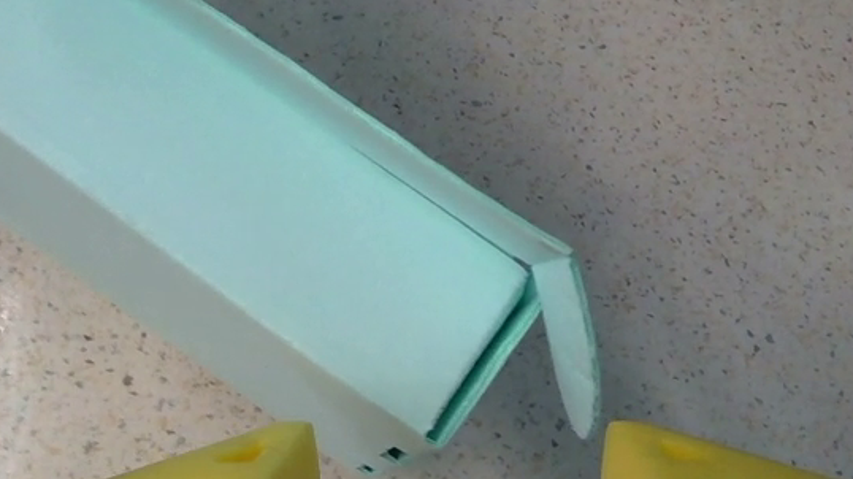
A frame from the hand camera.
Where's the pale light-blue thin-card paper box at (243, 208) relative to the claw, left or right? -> Left
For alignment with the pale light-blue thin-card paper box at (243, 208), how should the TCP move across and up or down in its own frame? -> 3.9 centimeters to the left, 2.5 centimeters up
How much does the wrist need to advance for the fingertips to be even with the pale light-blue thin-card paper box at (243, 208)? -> 3.3 centimeters
